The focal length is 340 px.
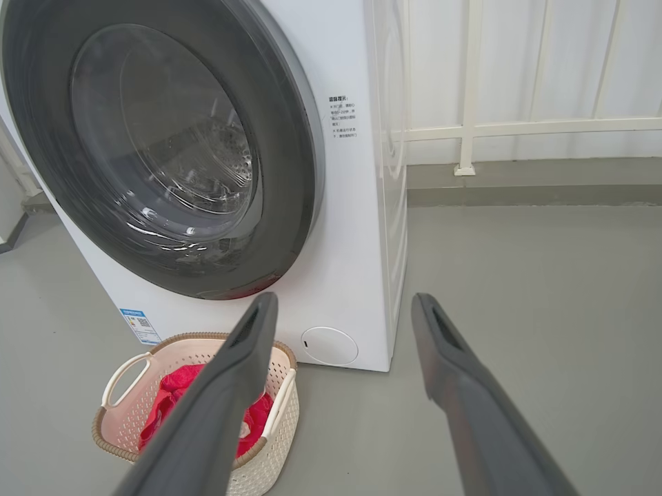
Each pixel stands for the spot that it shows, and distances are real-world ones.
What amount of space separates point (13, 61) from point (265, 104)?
34.5 centimetres

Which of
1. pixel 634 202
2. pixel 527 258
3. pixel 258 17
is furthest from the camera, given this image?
pixel 634 202

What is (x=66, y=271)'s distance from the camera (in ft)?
3.883

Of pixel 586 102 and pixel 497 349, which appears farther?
pixel 586 102

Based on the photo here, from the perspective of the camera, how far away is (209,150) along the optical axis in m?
0.493

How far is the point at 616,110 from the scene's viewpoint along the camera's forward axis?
101.4 cm

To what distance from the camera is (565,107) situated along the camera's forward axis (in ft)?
3.444

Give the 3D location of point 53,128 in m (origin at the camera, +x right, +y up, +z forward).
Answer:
(-0.392, 0.169, 0.468)

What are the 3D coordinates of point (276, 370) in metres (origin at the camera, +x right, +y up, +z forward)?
(-0.089, -0.197, 0.548)

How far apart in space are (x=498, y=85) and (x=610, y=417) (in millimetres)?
966

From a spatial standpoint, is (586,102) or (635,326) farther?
(586,102)

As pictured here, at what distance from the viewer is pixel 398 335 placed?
0.685 meters

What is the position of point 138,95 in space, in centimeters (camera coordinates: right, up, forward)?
(-27.3, 21.6, 47.4)

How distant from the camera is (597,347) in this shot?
59.2 cm

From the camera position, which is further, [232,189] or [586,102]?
[586,102]

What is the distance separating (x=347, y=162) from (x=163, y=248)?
328 millimetres

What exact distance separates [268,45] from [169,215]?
0.349 metres

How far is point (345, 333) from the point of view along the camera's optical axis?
56.3 centimetres

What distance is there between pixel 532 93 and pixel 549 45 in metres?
0.136

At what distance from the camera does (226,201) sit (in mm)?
529

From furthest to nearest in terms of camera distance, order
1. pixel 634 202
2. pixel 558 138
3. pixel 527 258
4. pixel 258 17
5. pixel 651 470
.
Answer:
pixel 558 138 > pixel 634 202 > pixel 527 258 > pixel 651 470 > pixel 258 17

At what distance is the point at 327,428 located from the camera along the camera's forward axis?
1.785ft

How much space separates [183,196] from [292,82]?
30.3 cm
